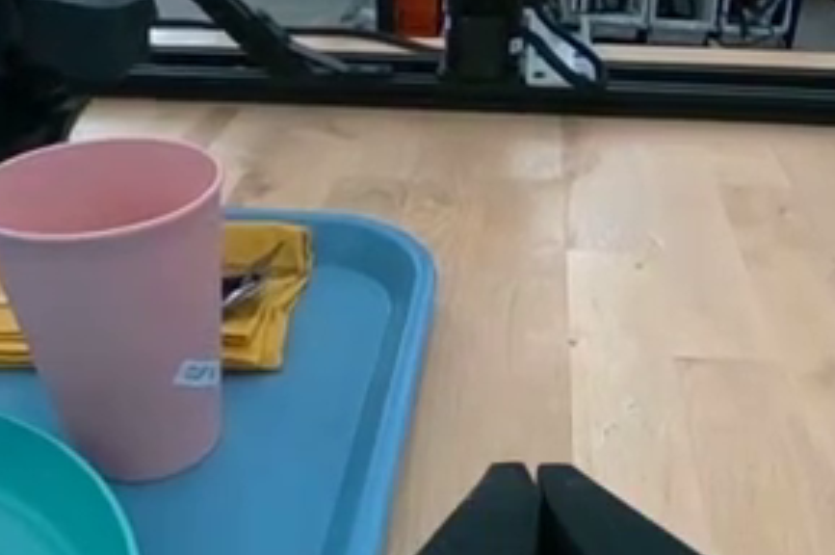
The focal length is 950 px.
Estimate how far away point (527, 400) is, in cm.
39.3
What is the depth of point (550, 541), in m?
0.086
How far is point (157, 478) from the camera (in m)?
0.350
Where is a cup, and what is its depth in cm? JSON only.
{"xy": [102, 293], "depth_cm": 29.5}
